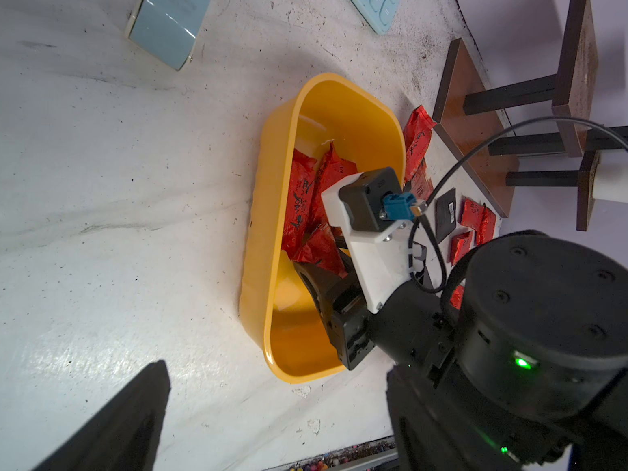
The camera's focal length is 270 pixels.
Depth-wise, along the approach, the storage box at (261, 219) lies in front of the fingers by 14.4cm.
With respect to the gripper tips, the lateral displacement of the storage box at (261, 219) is 1.7cm left.
